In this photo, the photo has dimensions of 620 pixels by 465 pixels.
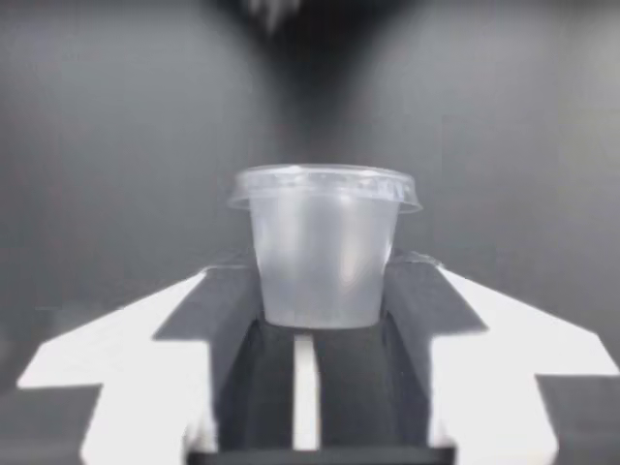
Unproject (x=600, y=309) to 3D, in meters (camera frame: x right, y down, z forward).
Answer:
(0.124, 0.037, 0.284)

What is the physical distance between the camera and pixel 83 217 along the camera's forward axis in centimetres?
29.3

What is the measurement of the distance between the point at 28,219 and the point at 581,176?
0.880 feet

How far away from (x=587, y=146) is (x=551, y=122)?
0.070 ft

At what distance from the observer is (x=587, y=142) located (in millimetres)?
309

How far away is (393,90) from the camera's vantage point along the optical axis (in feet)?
1.037

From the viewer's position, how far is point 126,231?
29.0cm

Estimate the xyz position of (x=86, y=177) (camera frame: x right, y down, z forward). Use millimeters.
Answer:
(-117, -25, 299)

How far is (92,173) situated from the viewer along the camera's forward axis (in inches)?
11.80

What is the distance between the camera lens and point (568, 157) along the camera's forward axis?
0.307 meters

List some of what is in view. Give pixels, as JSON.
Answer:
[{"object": "cup", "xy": [320, 243]}]

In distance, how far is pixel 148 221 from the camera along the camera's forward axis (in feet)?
0.957

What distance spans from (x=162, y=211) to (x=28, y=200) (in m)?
0.066

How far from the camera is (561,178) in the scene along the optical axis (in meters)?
0.304
